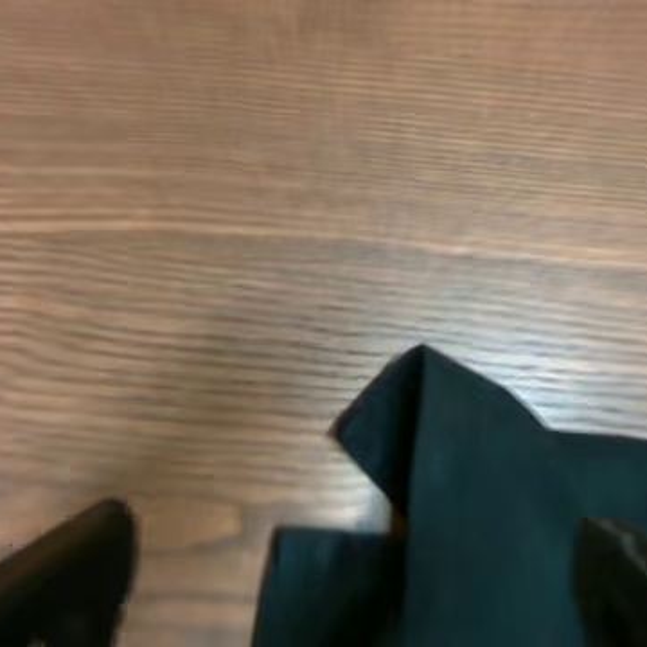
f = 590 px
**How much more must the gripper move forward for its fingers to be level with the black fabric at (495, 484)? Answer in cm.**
6.1 cm

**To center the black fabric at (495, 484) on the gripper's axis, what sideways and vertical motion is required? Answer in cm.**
4.0 cm to the right; 4.3 cm down

